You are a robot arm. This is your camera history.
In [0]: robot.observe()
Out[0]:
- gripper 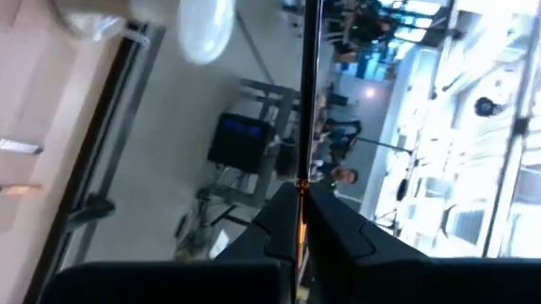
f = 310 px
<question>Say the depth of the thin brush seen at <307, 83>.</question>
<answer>~0.09 m</answer>
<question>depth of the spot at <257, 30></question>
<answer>~3.10 m</answer>
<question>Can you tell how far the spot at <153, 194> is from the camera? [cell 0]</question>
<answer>~2.15 m</answer>
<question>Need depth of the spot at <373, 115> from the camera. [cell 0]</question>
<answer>~4.01 m</answer>
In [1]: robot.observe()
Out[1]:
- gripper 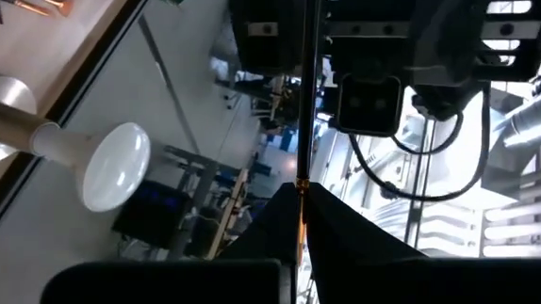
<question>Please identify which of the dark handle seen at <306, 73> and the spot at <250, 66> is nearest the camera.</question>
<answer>the dark handle seen at <306, 73></answer>
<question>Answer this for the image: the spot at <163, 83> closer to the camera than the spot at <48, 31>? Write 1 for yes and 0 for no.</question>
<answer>0</answer>
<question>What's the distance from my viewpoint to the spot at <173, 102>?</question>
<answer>~2.86 m</answer>
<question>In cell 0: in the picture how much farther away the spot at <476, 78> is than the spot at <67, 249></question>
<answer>~3.30 m</answer>
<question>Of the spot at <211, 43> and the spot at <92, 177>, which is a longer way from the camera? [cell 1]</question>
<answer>the spot at <211, 43></answer>
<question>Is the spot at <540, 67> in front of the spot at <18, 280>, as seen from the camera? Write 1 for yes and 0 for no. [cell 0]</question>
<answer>0</answer>
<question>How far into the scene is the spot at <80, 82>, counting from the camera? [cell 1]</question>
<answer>~0.43 m</answer>
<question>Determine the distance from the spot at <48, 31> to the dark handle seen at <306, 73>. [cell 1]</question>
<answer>~0.41 m</answer>
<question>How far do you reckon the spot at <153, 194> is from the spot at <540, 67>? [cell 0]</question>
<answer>~3.50 m</answer>
